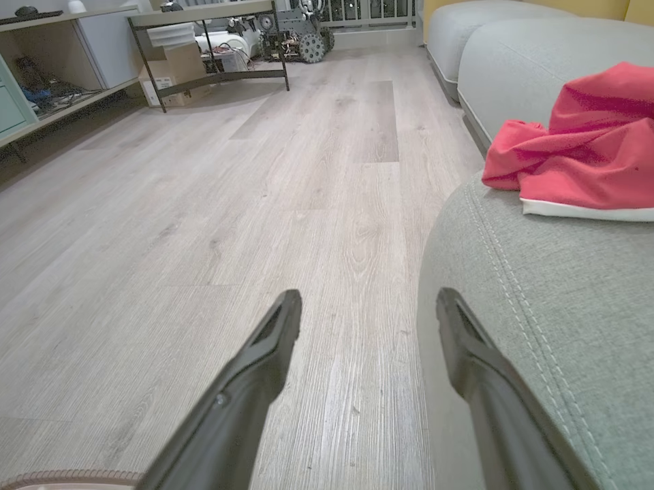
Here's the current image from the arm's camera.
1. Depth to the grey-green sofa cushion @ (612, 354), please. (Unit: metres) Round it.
0.16
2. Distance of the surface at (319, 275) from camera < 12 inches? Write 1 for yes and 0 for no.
0
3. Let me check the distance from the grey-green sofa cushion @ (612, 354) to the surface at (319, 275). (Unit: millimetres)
633
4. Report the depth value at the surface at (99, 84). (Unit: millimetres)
1866
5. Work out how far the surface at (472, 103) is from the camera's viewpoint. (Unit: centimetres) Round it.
116
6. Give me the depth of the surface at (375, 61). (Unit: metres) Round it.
2.61
